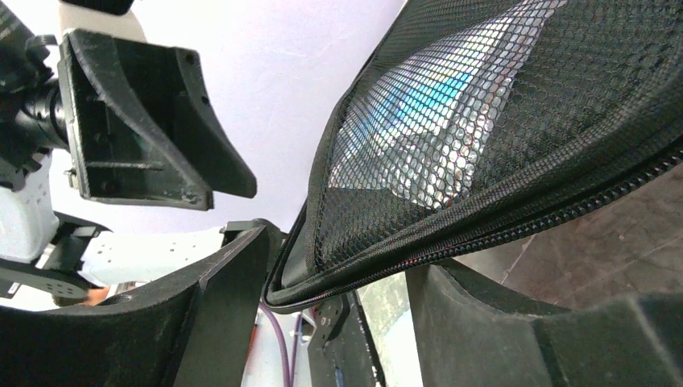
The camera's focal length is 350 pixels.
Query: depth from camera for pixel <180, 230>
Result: It's about 75.1 centimeters away.
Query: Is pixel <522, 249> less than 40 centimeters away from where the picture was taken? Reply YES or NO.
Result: YES.
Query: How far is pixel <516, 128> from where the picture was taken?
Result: Pixel <516, 128> sits about 9.6 centimeters away.
